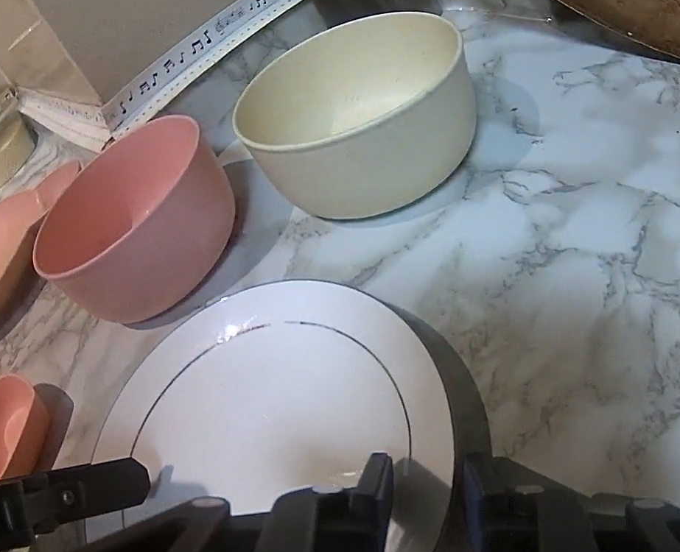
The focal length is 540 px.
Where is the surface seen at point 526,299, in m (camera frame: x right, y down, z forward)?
(0.068, 0.008, 0.195)

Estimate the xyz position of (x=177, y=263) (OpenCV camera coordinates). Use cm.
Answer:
(-7.6, -0.7, 24.9)

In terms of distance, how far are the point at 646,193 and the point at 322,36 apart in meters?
0.18

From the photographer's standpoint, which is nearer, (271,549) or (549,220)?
(271,549)

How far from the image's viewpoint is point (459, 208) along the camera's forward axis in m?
0.24

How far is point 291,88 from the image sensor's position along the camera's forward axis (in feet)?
0.92

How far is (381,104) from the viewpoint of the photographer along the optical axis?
0.30 metres

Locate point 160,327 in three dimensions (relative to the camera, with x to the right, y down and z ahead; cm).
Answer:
(-9.3, 2.4, 27.1)

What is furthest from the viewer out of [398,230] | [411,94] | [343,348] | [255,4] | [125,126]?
[255,4]

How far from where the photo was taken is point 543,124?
253mm

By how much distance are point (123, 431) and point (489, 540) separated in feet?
0.58

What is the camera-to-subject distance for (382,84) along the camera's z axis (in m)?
0.29

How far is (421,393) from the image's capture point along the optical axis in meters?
0.17

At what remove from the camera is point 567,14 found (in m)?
0.30

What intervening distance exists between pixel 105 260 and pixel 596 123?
23.5 cm

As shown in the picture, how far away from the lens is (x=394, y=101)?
11.48 inches

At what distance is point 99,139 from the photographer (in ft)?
1.07

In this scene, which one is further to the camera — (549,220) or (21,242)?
(21,242)

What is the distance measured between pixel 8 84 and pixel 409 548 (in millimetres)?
719

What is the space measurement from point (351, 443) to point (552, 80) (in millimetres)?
223

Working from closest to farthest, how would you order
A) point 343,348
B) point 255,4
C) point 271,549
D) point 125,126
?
point 271,549 → point 343,348 → point 125,126 → point 255,4

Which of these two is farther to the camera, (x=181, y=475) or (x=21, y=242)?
(x=21, y=242)

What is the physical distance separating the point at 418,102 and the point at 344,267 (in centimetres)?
7.9
